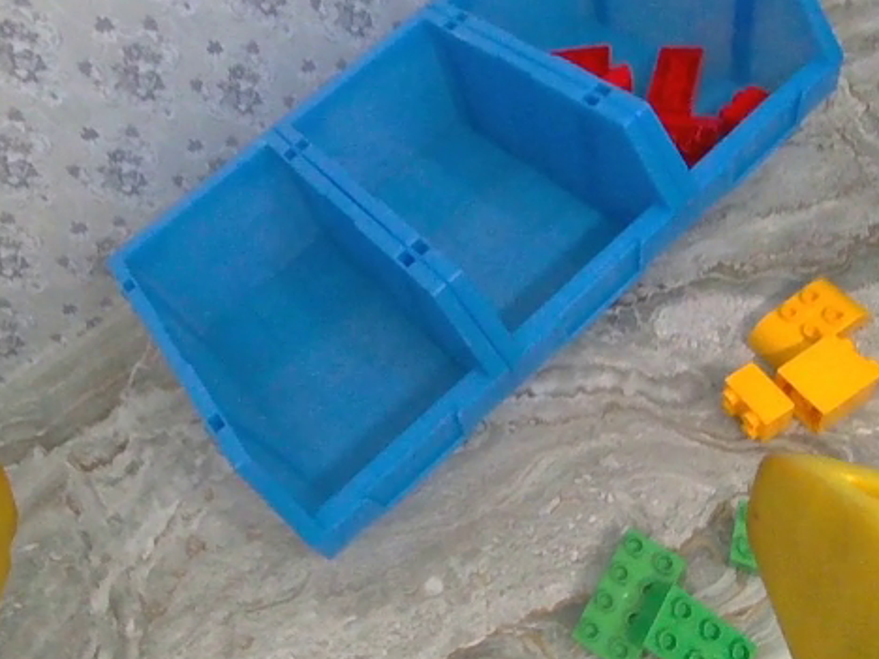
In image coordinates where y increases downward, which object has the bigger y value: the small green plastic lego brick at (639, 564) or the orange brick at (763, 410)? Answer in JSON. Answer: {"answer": "the small green plastic lego brick"}
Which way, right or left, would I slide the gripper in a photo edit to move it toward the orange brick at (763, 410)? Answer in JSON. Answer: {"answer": "right"}
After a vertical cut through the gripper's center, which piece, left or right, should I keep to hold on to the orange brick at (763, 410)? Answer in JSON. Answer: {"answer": "right"}
